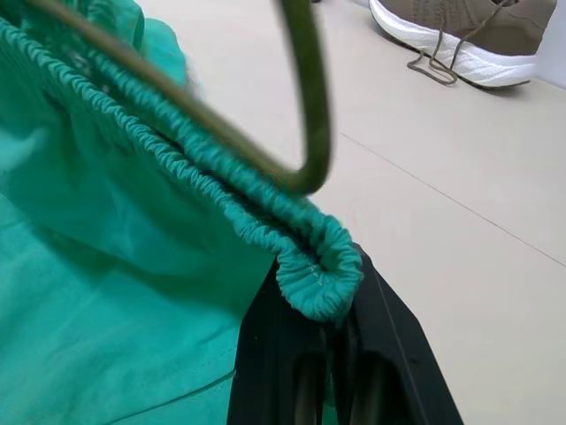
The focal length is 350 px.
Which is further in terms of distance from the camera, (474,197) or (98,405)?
(474,197)

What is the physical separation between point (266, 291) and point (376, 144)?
27.7cm

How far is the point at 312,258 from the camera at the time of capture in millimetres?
68

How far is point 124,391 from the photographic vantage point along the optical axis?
127 millimetres

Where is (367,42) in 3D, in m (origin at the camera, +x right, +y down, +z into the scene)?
(0.129, -0.248, 0.497)

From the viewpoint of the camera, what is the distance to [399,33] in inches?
19.54

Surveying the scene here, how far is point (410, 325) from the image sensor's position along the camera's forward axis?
0.064 m

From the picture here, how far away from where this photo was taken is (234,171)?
0.069 m

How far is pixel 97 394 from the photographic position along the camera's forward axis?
12.6 cm

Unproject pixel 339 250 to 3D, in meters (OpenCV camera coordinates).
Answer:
(0.012, 0.007, 0.066)

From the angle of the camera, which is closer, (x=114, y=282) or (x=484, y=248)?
(x=114, y=282)

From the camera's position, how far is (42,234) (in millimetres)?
162

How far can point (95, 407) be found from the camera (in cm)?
12.4

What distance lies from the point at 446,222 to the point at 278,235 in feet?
0.766

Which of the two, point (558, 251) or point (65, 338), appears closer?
point (65, 338)
